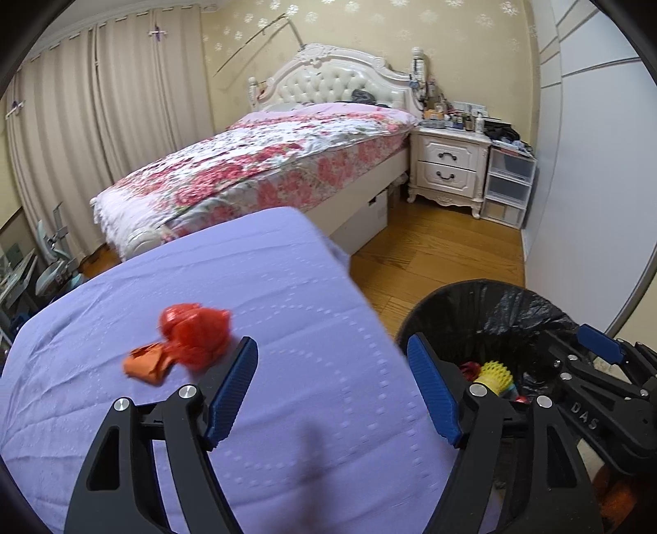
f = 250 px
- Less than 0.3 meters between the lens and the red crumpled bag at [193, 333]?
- yes
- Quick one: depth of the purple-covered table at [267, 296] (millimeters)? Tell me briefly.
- The depth of the purple-covered table at [267, 296] is 224 millimeters.
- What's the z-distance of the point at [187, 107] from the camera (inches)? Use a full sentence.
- The z-distance from the camera to the point at [187, 107] is 80.8 inches.
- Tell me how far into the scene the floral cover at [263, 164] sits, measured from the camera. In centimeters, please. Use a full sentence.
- From the lens, the floral cover at [263, 164] is about 66.4 centimeters away.
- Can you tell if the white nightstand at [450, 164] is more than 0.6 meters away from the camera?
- yes
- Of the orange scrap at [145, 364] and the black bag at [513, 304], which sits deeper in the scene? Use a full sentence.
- Depth comparison of the orange scrap at [145, 364] and the black bag at [513, 304]: the farther is the black bag.
